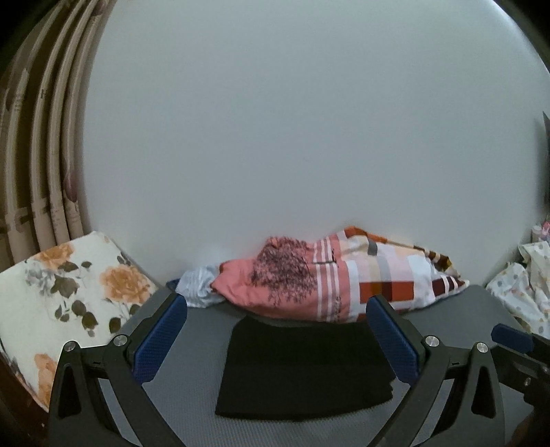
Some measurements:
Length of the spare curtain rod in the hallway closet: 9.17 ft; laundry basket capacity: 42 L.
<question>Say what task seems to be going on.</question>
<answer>The robot seems to be folding or handling laundry.</answer>
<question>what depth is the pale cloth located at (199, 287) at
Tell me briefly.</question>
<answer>About 0.524 meters from the camera.</answer>
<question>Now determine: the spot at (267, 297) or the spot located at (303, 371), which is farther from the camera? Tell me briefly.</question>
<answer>I think the spot at (267, 297).</answer>
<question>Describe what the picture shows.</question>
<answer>Two robot grippers with blue fingertips reach over a grey surface with a black cloth lying flat on it, and a pile of colourful patterned fabrics behind it against a pale wall.</answer>
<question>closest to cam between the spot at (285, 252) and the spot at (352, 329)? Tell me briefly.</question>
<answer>Closer: the spot at (352, 329)</answer>
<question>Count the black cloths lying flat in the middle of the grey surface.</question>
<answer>one</answer>
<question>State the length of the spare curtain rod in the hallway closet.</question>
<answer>The spare curtain rod is 9.17 ft long.</answer>
